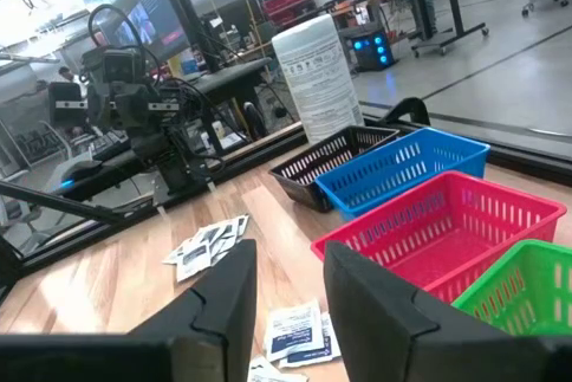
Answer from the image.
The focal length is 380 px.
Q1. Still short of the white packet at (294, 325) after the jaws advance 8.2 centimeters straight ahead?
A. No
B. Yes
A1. B.

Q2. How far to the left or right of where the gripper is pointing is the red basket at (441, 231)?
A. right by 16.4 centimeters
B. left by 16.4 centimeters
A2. A.

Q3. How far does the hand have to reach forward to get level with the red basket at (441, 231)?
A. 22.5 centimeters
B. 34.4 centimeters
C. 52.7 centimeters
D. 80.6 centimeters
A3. A.

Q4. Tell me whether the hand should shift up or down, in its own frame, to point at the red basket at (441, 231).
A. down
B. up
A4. A.

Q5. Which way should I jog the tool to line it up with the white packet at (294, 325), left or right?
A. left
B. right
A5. B.

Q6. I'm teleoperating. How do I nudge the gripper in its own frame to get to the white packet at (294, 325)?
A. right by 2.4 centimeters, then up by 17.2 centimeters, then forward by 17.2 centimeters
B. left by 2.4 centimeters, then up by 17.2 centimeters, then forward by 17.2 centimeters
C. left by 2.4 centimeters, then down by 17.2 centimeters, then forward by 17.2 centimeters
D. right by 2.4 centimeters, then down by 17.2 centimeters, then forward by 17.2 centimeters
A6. D.

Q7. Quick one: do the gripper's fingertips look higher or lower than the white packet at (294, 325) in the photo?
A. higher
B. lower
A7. A.

